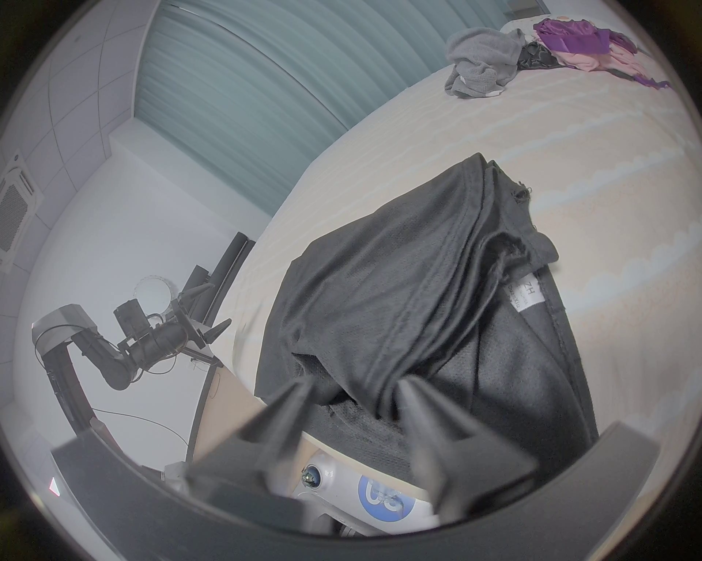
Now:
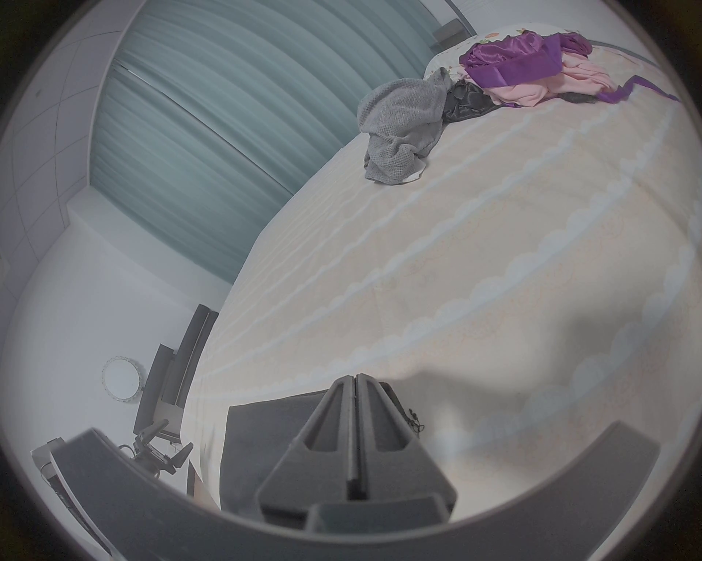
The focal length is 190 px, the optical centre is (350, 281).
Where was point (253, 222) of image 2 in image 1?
[304, 155]
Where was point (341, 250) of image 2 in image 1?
[431, 133]
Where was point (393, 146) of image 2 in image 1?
[481, 68]
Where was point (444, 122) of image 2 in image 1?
[519, 68]
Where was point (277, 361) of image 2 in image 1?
[362, 209]
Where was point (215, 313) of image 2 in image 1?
[252, 242]
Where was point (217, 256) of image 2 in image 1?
[262, 188]
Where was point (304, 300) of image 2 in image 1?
[392, 167]
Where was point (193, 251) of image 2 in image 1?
[238, 181]
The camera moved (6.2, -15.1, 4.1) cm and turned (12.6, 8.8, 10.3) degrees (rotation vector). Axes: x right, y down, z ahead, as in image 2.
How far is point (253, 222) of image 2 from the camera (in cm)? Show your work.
Match in image 1: (304, 155)
Lens distortion: too large to triangulate
Estimated depth ≈ 166.3 cm
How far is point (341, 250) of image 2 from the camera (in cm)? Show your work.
Match in image 1: (431, 133)
Lens distortion: too large to triangulate
Estimated depth ≈ 26.8 cm
